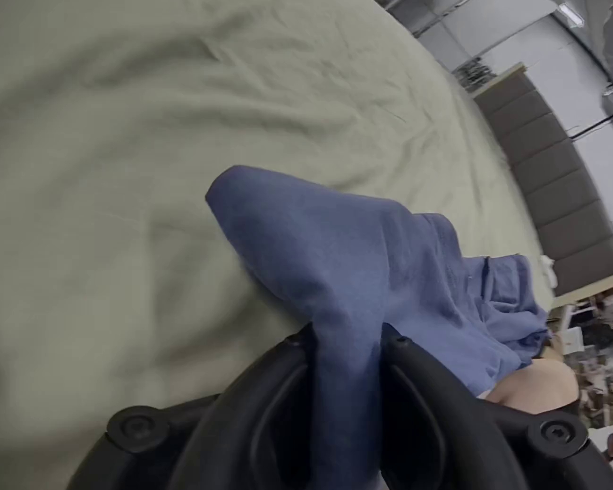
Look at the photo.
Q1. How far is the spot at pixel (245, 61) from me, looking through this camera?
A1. Looks like 18.1 centimeters.

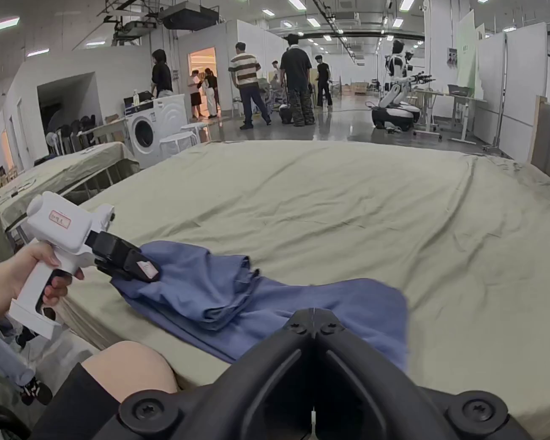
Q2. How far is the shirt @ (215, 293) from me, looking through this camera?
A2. Looks like 31.9 centimeters.

